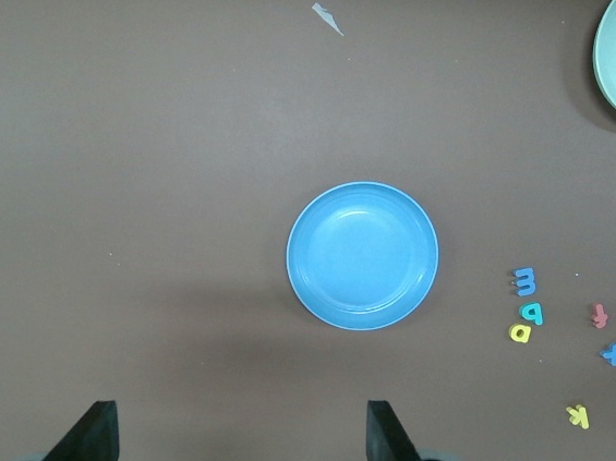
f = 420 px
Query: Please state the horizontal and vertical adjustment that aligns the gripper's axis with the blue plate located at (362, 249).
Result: right by 13.2 centimetres; up by 3.0 centimetres
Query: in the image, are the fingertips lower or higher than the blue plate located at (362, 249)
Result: lower
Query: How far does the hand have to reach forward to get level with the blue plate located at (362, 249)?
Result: 40.5 centimetres
